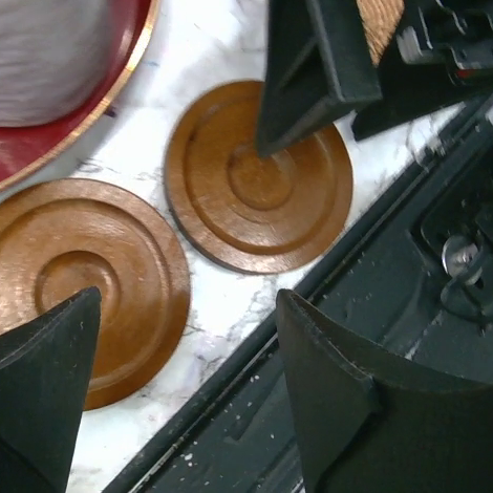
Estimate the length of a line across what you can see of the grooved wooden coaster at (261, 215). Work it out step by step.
True span: about 10.7 cm
Edge pixels: (173, 133), (340, 232)
Span in pixels = sqrt((340 - 173)^2 + (232 - 133)^2) = 194 px
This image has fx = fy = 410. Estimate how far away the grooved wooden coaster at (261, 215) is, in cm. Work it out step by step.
Distance = focal length * true span / span in pixels = 410 * 10.7 / 194 = 22.6 cm
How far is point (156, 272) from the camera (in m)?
0.204
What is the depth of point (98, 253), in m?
0.200
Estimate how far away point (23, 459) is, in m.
0.086
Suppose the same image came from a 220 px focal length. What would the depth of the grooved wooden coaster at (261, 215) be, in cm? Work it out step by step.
Distance = focal length * true span / span in pixels = 220 * 10.7 / 194 = 12.1 cm
